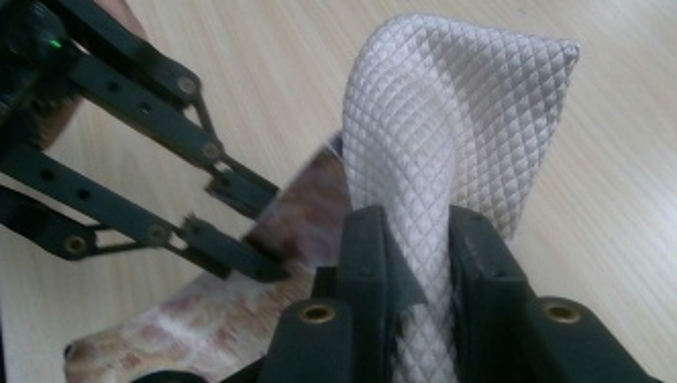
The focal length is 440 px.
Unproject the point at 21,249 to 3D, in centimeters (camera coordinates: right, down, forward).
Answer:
(-15.2, 2.8, 22.2)

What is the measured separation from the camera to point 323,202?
0.449 feet

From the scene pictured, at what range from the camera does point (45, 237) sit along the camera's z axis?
5.18 inches

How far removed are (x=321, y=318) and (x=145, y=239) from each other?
0.319 ft

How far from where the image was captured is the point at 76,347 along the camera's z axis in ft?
0.609

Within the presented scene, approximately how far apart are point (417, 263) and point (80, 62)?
116 mm

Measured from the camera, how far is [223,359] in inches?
7.56

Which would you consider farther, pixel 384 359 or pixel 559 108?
pixel 559 108

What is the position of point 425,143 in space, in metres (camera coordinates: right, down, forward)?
(0.019, -0.010, 0.094)

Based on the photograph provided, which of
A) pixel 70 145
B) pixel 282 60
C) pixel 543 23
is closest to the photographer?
pixel 70 145

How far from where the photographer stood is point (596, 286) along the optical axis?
23.7 cm

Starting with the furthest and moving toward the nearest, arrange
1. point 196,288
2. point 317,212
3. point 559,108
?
point 196,288 → point 317,212 → point 559,108

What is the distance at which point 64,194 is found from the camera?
13.4 centimetres

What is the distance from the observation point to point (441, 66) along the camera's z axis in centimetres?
10.8

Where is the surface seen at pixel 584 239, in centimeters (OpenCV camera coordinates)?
(14.8, 2.9, 25.5)

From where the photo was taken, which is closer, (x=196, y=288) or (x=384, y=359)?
(x=384, y=359)

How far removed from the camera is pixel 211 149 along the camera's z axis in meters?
0.155

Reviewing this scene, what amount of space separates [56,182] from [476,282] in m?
0.121

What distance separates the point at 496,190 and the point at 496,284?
0.047 meters

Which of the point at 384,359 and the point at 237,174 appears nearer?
the point at 384,359

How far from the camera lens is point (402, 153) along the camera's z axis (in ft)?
0.306

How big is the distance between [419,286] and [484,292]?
1.4 cm

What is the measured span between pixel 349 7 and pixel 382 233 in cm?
30.6
